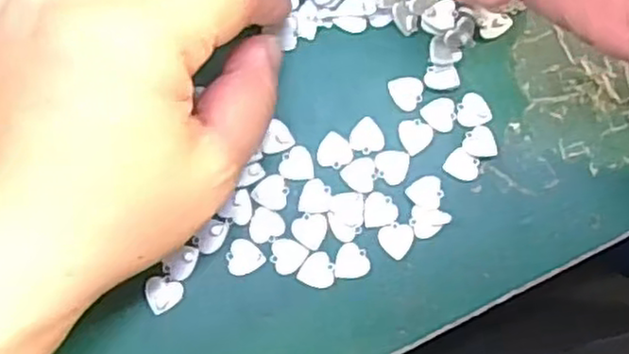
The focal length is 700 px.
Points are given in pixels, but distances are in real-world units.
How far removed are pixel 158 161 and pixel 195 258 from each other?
0.068m

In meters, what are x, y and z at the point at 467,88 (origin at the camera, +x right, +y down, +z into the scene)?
(0.056, -0.033, 0.252)

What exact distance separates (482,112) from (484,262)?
0.055m

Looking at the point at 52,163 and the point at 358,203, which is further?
the point at 358,203

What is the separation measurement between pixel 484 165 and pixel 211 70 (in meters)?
0.103

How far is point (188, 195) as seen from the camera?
19.4cm

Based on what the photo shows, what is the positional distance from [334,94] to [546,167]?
0.269ft

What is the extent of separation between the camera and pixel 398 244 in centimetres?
24.5

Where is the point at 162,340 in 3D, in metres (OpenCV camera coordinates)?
(-0.051, 0.055, 0.240)

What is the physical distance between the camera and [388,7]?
24.8 centimetres

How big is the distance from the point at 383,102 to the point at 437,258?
5.9 cm

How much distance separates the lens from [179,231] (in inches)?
7.82

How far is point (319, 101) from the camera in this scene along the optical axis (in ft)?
0.822

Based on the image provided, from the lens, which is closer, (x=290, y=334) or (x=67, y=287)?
(x=67, y=287)

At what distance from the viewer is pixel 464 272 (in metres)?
0.246

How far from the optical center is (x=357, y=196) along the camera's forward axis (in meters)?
0.246

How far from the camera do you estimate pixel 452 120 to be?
0.250 metres

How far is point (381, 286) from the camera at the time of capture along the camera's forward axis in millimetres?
244

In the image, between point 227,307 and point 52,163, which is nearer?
point 52,163

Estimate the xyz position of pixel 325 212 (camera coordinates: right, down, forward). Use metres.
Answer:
(0.004, 0.013, 0.245)

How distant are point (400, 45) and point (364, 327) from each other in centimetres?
10.2
